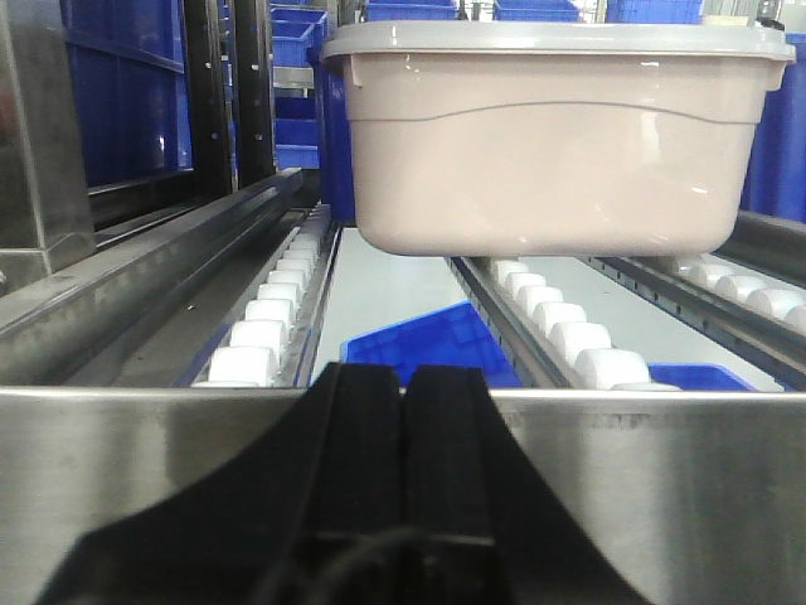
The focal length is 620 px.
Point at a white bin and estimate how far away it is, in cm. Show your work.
Position in the image: (543, 138)
Edges: (351, 139), (752, 139)
Size in the image = 752 - 351 = 401 px
Real size: about 28.6 cm
Distance = focal length * real size / size in the image = 620 * 28.6 / 401 = 44.2 cm
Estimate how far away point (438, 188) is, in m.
0.434
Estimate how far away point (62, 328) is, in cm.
26.8
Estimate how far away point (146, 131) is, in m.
0.974
